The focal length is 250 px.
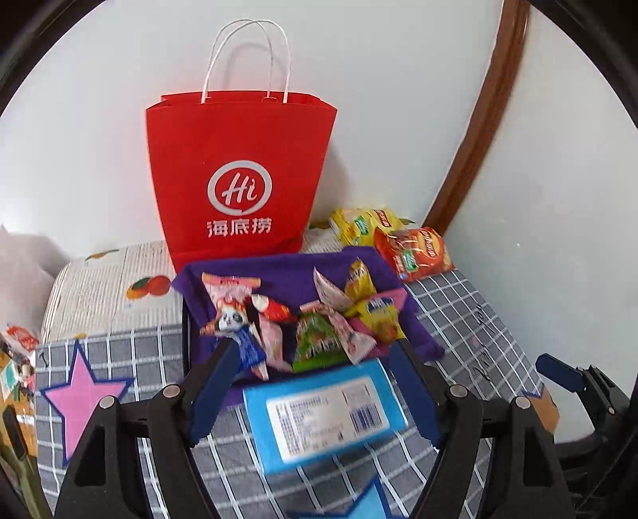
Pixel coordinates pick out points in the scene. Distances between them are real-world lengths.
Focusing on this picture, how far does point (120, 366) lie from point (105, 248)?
26.4cm

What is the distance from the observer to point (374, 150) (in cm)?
45.1

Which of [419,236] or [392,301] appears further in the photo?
[419,236]

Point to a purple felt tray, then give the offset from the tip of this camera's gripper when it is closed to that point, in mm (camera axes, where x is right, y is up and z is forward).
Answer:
[279,276], offset (-57, 37, 259)

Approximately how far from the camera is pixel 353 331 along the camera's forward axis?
0.312 m

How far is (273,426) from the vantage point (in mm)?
197

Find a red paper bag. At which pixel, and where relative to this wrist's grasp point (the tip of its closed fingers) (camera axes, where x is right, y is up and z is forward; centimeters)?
(239, 176), offset (-9.3, 15.9, 14.3)

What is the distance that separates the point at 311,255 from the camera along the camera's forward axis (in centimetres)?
40.5

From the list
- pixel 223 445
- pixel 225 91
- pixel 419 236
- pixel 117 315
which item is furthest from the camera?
pixel 419 236

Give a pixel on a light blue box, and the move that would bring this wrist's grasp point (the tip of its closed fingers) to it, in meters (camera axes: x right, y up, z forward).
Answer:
[322, 412], offset (0.008, -0.097, 0.085)

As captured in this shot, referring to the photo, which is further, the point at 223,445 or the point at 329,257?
the point at 329,257

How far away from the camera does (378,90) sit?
1.120 feet

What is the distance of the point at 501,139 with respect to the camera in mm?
420

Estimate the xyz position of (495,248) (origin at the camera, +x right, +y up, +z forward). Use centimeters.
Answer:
(49.0, 8.0, 53.2)

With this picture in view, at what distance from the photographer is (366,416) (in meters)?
0.219

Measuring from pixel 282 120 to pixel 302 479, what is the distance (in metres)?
0.403

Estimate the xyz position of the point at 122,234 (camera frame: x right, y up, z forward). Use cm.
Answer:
(-36.8, 8.1, 35.6)

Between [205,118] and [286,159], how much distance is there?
0.116 m

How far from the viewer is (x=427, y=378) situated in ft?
0.257

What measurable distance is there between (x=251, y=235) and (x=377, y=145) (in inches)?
12.55
